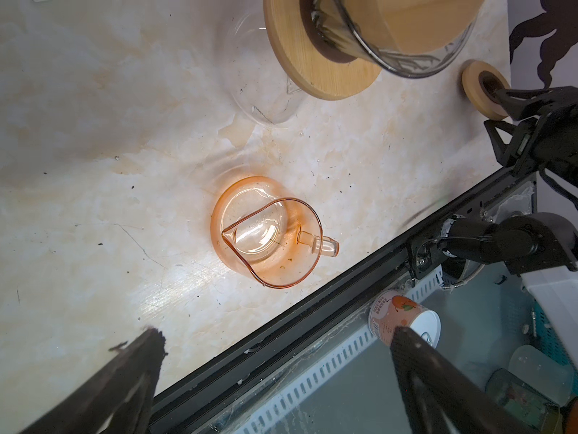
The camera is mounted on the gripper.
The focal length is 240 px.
- In which lateral direction, left or right, does the orange jug at (263, 232) sit relative to the gripper? Tell me briefly.
- Left for the orange jug at (263, 232).
- Check whether the can at (397, 319) lies right of the TCP.
- Yep
- remaining gripper advance to the orange jug at (263, 232)? Tell me briefly.
- Something like 187 mm.
- find the forward offset of the can at (397, 319) from the fingertips along the tool axis
Tell me briefly.
- Still 173 mm.
